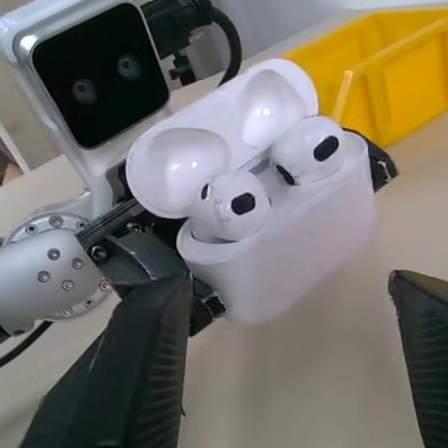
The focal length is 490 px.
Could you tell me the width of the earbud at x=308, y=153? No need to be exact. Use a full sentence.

Edge to edge, the earbud at x=308, y=153 spans 0.02 metres.

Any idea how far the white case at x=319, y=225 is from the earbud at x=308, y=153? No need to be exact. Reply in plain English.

Straight-line distance, the white case at x=319, y=225 to the earbud at x=308, y=153: 0.02 metres.

